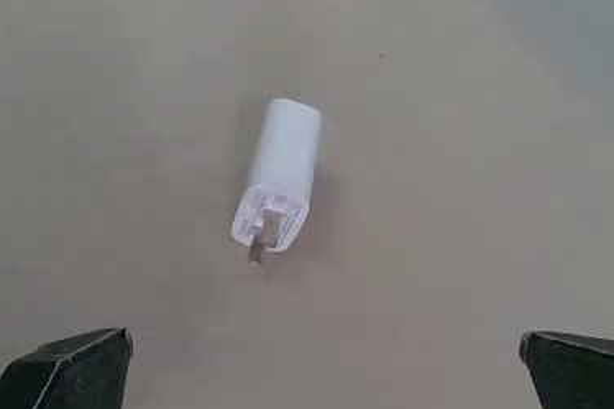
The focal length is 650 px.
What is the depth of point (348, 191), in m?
0.289
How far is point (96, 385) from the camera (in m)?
0.088
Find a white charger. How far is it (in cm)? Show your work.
Pixel: (274, 204)
Edge pixels: (257, 261), (304, 105)
Span in pixels = sqrt((304 - 257)**2 + (261 - 105)**2) = 163 px
Physical span ~ 6.3 cm
Depth = focal length * physical span / span in pixels = 650 * 6.3 / 163 = 25.1 cm
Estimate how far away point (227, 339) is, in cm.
23.9
